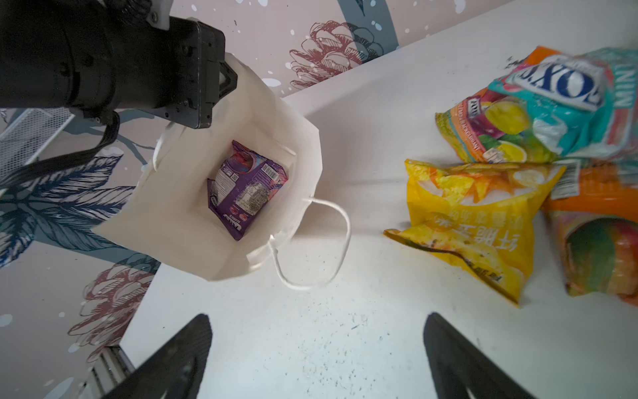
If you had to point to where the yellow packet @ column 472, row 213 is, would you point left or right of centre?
Right
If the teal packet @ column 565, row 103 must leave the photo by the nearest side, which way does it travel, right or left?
Right
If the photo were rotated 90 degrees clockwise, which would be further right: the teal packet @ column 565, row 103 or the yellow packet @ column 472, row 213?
The teal packet
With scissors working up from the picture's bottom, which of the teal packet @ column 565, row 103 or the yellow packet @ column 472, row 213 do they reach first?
The yellow packet
